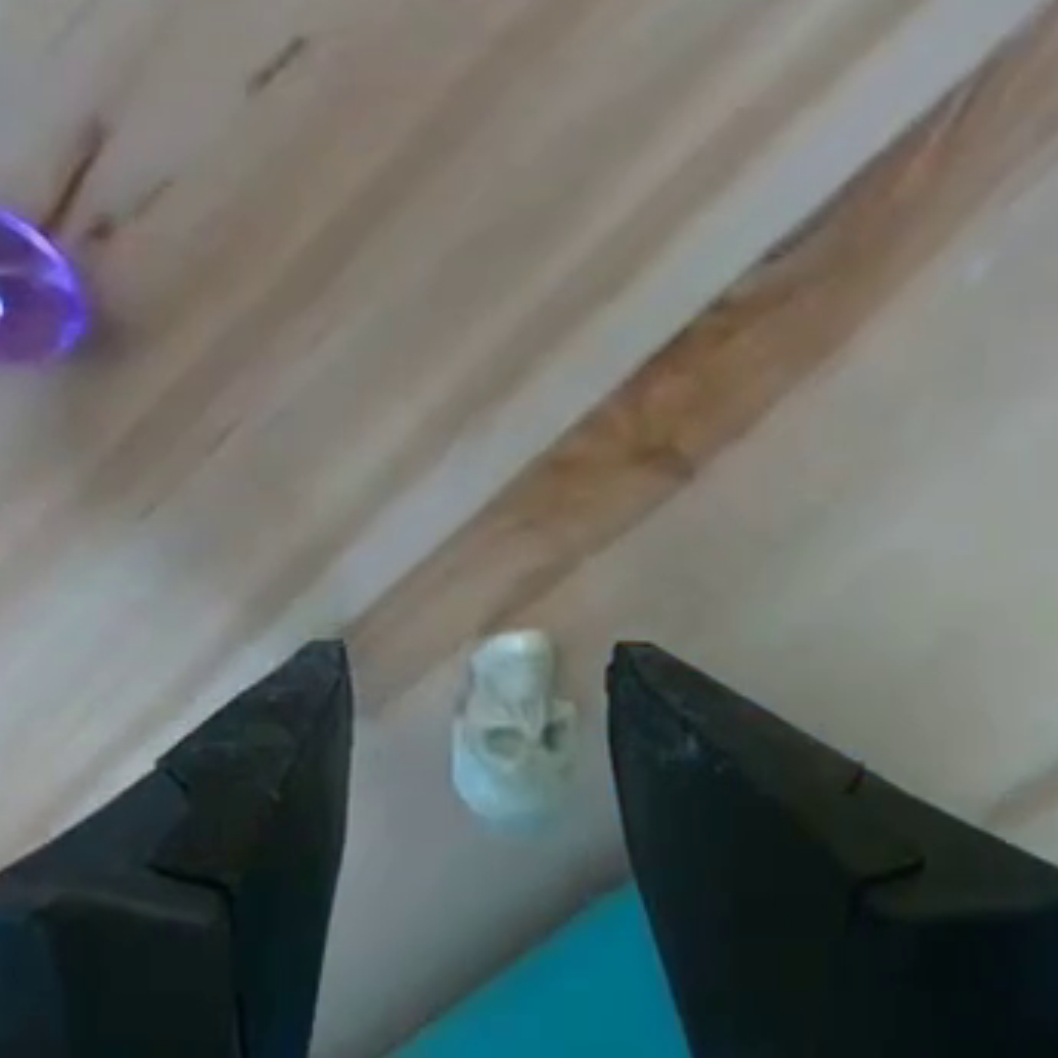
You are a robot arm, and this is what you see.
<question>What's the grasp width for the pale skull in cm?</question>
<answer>~1.6 centimeters.</answer>
